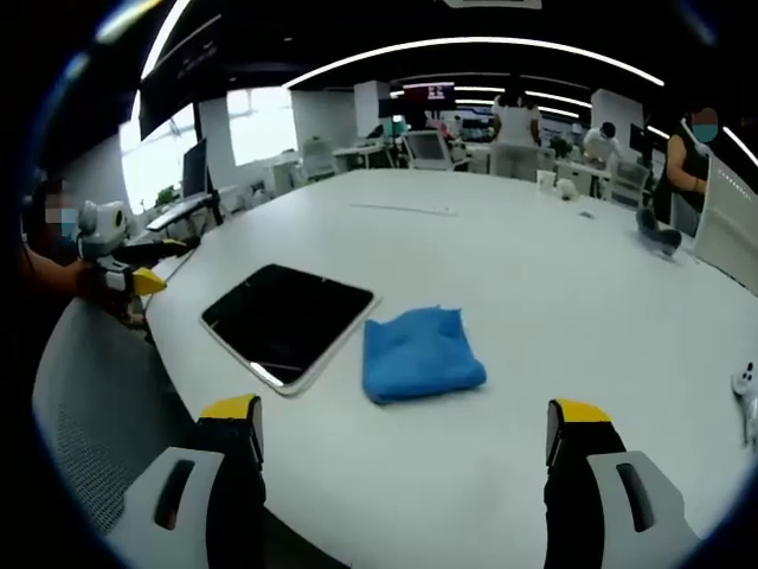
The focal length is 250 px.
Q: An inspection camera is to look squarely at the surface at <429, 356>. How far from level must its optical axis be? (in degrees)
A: 85
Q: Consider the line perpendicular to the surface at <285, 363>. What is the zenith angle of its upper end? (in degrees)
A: 1
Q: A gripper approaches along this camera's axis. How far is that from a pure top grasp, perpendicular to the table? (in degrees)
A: 56
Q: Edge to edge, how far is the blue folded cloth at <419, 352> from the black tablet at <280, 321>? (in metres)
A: 0.025
